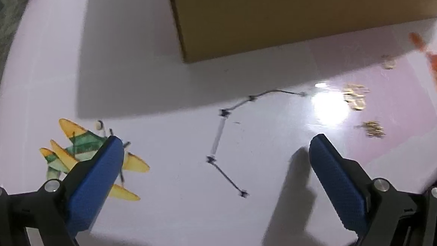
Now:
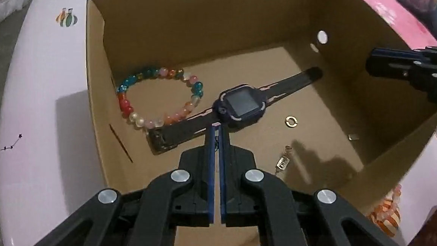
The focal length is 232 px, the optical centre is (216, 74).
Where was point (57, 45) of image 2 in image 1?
out of view
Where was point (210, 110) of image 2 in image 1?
out of view
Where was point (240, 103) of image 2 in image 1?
out of view
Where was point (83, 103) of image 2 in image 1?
out of view
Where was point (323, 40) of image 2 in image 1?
out of view
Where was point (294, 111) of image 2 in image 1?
out of view
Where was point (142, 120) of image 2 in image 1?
out of view
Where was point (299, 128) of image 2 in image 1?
out of view
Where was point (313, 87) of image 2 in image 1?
out of view
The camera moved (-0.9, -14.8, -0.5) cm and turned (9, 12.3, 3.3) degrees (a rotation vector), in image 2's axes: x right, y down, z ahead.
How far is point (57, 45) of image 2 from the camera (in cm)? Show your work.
Same point in image 1: out of view, so can't triangulate
Depth by eye ≈ 26.9 cm
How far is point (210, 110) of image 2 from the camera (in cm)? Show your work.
Same point in image 1: out of view, so can't triangulate
Depth by eye ≈ 24.0 cm
